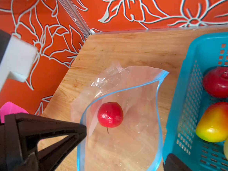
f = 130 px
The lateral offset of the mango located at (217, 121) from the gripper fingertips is 215 millimetres right.
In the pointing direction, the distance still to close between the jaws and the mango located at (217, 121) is 124 millimetres.
